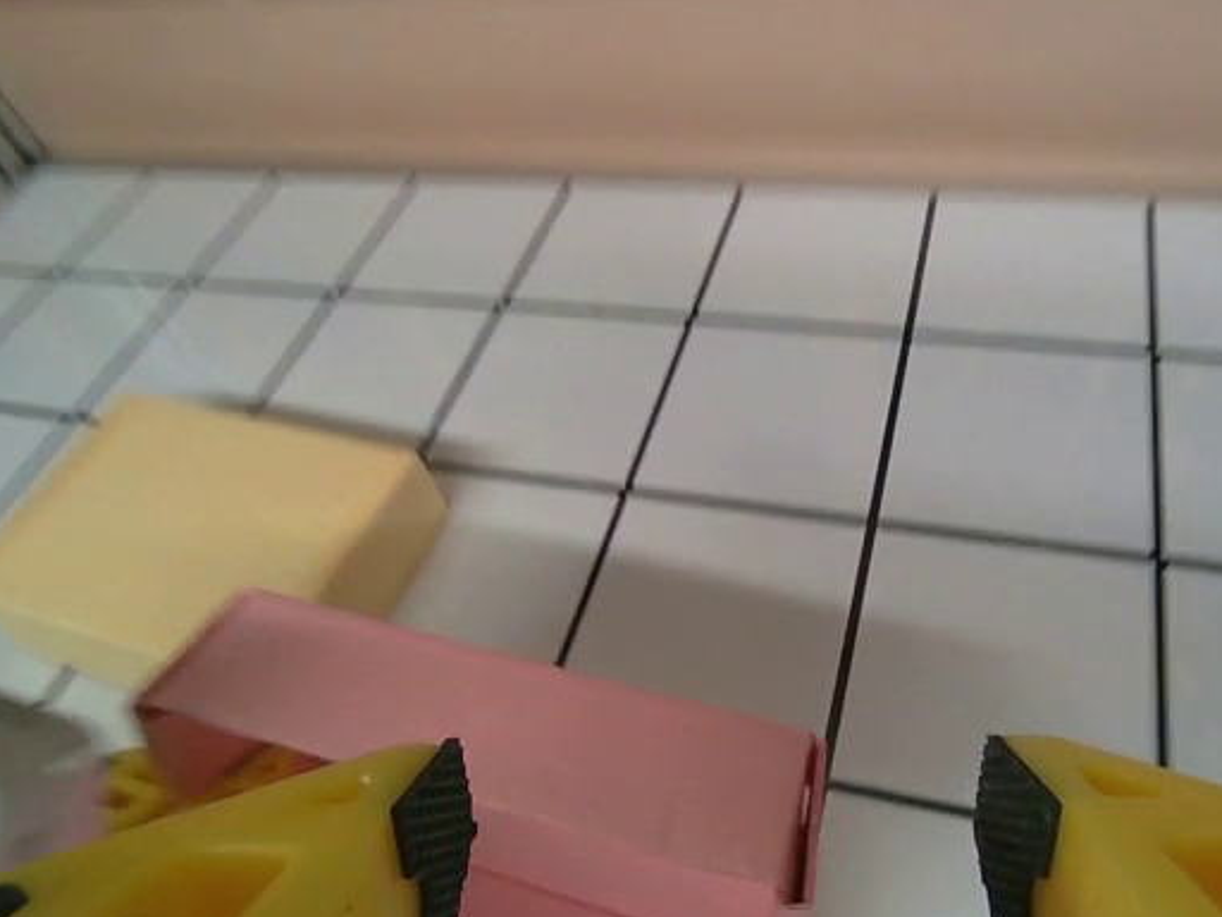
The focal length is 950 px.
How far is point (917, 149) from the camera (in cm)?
49.3
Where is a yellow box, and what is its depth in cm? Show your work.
Position in the image: (184, 505)
Endpoints: (14, 514), (399, 595)
Apparent span = sqrt((399 - 14)**2 + (595 - 514)**2) = 393 px
Actual span ~ 16.0 cm
Distance from the camera = focal length * actual span / apparent span = 950 * 16.0 / 393 = 38.7 cm
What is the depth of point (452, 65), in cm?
53.6
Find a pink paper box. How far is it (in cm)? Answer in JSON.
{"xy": [645, 848], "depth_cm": 19.8}
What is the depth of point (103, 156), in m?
0.647
